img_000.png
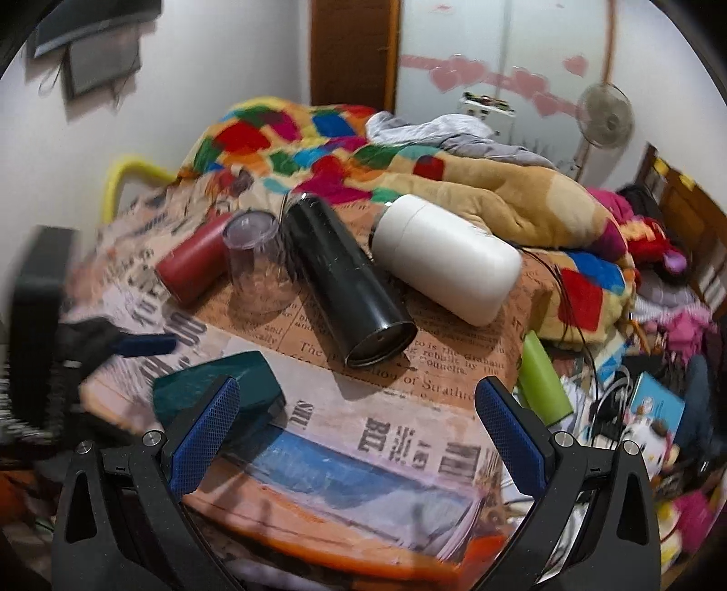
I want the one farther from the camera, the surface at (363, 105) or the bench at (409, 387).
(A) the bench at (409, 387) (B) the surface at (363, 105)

B

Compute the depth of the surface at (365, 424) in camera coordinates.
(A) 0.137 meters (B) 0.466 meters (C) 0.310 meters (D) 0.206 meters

D

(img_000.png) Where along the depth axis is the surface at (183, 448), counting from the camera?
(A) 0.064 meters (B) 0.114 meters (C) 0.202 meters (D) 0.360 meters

A

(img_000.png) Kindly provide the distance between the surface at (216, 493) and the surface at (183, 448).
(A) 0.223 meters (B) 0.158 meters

B

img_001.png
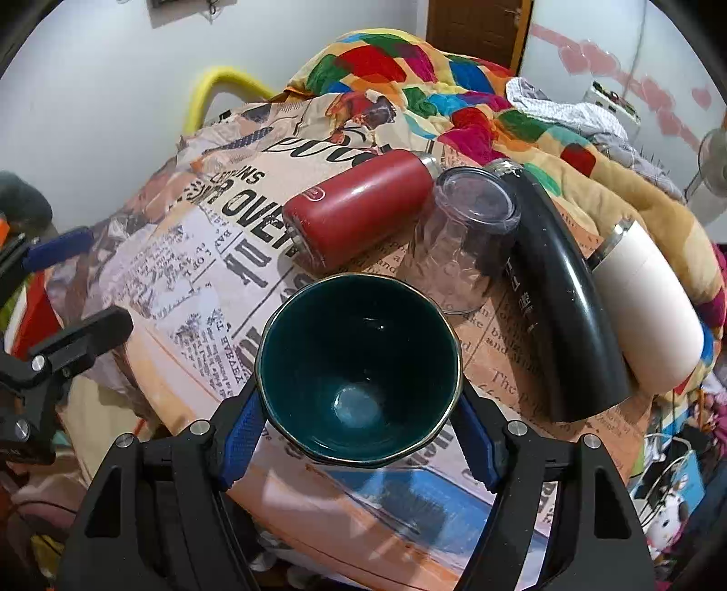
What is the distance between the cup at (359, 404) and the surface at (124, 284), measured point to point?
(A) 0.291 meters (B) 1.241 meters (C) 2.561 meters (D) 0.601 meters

A

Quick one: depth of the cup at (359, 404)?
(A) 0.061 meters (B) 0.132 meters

B

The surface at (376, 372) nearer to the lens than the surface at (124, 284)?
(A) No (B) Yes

B

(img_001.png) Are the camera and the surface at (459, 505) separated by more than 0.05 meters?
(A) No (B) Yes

B

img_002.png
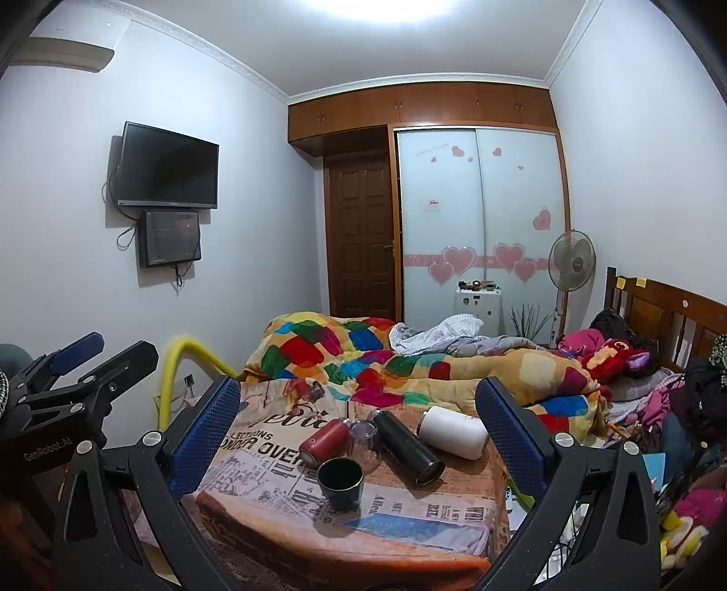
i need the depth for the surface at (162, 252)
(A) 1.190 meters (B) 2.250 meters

A

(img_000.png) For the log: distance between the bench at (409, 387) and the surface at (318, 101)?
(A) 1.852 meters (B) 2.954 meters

B

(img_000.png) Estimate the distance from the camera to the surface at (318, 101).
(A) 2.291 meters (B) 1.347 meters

A

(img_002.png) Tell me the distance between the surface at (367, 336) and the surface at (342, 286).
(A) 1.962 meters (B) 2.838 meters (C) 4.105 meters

A

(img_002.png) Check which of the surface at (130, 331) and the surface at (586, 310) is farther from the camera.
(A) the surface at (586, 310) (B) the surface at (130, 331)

A

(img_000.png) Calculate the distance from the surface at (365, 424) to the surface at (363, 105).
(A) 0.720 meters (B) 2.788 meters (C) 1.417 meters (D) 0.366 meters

B

